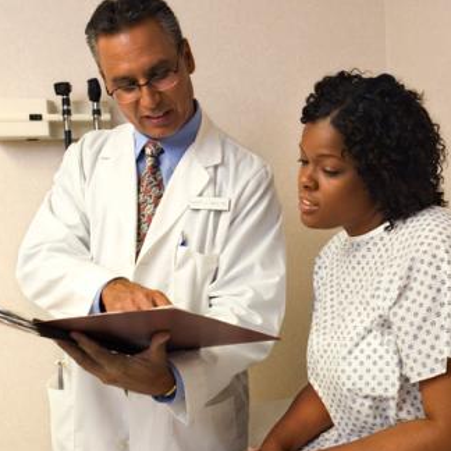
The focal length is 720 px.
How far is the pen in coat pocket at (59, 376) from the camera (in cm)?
165.5
